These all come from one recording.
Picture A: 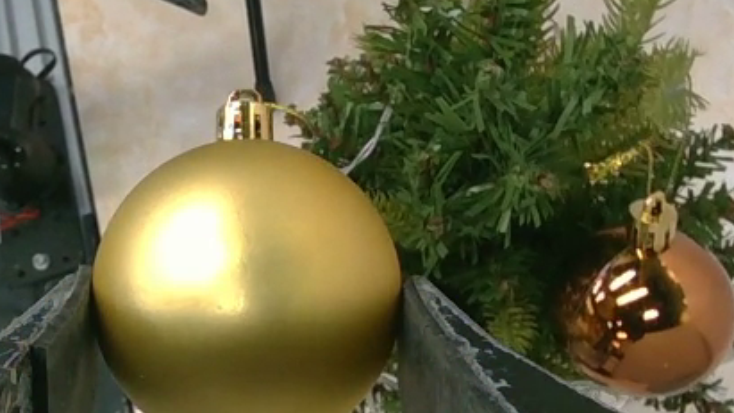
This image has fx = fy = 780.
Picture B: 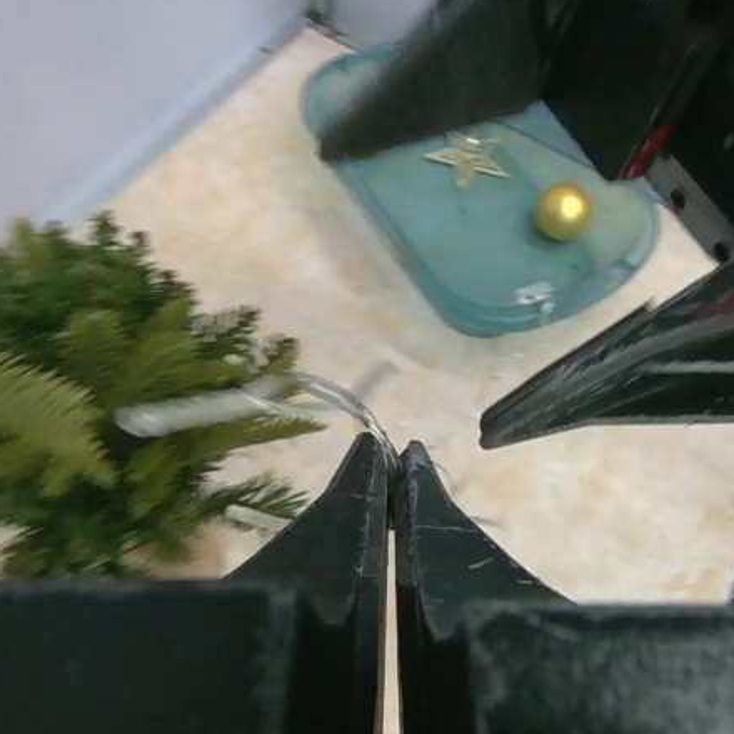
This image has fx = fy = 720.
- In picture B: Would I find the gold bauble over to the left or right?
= right
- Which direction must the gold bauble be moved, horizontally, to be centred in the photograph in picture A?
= right
